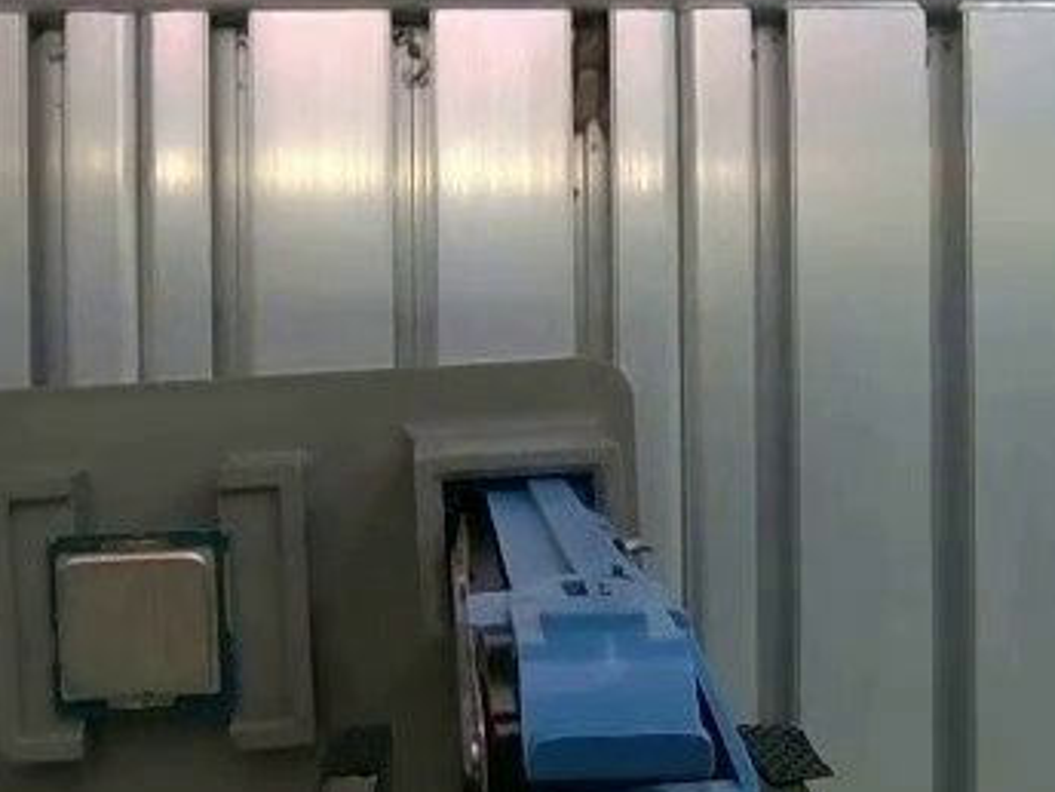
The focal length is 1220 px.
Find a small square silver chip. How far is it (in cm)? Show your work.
Pixel: (136, 609)
Endpoints: (134, 541), (140, 707)
Size in pixels = √((140 - 134)² + (707 - 541)²) = 166 px
Real size ≈ 3.4 cm
Distance from the camera = focal length × real size / size in pixels = 1220 × 3.4 / 166 = 25.0 cm
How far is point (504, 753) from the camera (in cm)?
12.9
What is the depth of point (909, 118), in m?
0.273
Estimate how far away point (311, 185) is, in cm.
26.8
